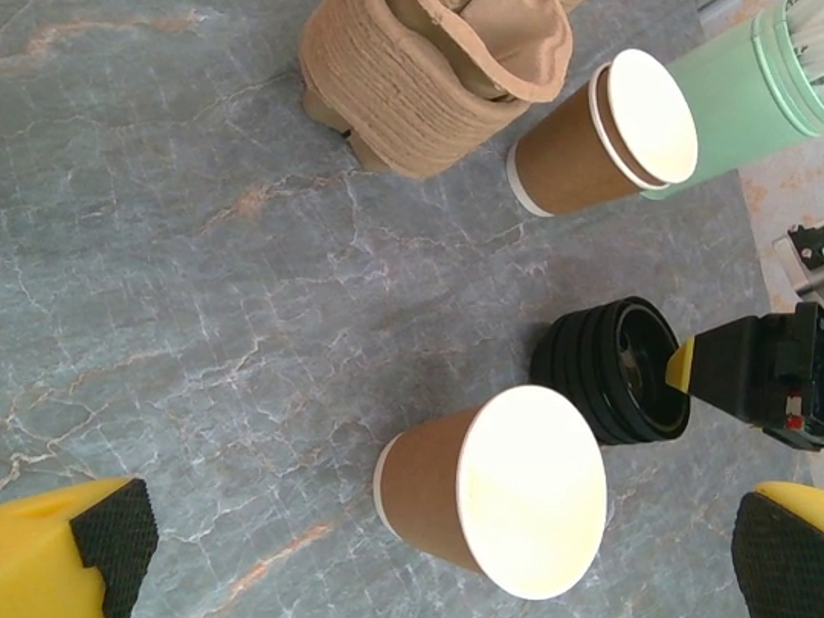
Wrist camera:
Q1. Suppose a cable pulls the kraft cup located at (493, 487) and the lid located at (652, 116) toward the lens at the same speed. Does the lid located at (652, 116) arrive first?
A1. No

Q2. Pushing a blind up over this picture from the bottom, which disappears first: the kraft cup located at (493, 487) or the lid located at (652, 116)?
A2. The kraft cup

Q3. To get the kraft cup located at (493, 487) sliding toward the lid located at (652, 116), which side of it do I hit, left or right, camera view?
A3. Left

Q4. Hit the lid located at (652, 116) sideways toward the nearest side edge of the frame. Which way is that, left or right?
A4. Right

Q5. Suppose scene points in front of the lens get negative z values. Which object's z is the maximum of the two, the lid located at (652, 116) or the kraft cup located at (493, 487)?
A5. The kraft cup

